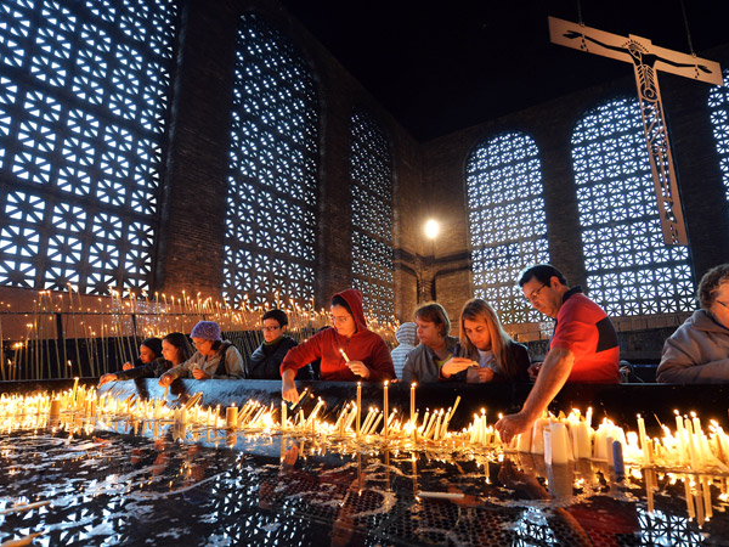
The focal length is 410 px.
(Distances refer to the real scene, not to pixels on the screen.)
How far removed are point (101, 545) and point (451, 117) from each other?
17.7 m

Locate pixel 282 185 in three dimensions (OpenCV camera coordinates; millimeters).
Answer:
(-2275, -2441, 11354)

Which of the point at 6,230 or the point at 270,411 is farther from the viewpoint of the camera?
the point at 6,230

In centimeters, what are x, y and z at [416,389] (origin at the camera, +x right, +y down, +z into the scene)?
(26, 58, 205)

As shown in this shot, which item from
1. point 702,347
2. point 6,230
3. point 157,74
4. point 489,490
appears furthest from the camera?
point 157,74

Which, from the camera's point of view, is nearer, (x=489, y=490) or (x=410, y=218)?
(x=489, y=490)

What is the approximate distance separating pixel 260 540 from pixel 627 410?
1465mm

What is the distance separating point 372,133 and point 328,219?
5.01 m

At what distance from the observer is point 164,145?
8680mm

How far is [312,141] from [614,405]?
12370mm

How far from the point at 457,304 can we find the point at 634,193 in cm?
685

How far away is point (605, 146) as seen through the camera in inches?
551

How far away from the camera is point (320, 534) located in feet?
2.71

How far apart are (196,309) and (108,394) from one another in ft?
16.6

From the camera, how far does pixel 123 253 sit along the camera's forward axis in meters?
7.62

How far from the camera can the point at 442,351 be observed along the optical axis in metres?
3.18

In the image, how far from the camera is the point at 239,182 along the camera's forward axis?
10.1 metres

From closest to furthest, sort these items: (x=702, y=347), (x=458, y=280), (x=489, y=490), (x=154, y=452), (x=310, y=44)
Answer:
(x=489, y=490) → (x=154, y=452) → (x=702, y=347) → (x=310, y=44) → (x=458, y=280)

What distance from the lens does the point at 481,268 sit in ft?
51.9

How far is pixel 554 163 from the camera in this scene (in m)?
14.7

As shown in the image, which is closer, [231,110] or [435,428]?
[435,428]

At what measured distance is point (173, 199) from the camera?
8402 millimetres

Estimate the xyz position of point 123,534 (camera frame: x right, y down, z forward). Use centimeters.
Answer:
(-49, 53, 83)
